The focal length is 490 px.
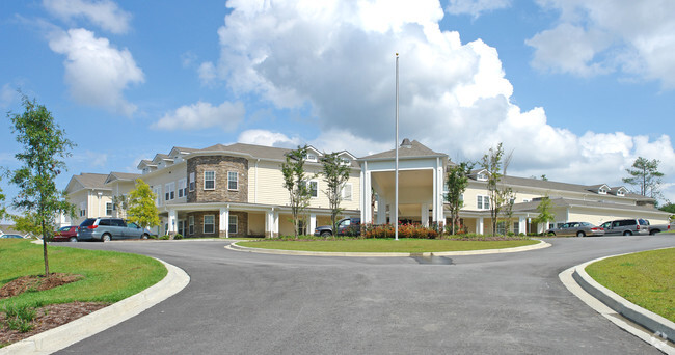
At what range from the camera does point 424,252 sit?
60.5 feet

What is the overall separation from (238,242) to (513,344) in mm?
21972

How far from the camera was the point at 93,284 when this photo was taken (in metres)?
11.2

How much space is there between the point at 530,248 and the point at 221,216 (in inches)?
913

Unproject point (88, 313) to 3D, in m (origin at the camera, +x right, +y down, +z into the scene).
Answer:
(-3.85, 2.11, 7.59)

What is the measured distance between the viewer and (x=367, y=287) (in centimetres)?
984

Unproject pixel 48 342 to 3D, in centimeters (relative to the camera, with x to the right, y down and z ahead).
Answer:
(-372, 211, 630)

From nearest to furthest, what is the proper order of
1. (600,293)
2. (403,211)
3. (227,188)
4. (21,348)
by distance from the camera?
(21,348) < (600,293) < (227,188) < (403,211)

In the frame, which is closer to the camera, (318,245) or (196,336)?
(196,336)

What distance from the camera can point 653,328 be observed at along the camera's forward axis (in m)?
6.63

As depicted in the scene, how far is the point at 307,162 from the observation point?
42656 millimetres

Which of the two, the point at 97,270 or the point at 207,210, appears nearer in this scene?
the point at 97,270

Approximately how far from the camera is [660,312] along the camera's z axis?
7.07 meters

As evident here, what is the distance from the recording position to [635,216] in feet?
172

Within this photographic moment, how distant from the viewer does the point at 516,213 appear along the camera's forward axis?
153ft

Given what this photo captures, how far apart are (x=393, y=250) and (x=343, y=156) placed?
2549cm

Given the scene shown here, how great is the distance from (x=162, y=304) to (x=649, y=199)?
7244 centimetres

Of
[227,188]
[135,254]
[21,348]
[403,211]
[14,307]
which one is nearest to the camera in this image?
[21,348]

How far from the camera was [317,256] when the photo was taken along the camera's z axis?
721 inches

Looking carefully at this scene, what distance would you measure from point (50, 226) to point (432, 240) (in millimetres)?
18413

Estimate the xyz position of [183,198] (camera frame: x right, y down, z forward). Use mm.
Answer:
(-12959, 1789, 41188)

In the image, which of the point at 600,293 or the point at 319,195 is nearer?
the point at 600,293

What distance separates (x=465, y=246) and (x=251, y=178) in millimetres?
22856
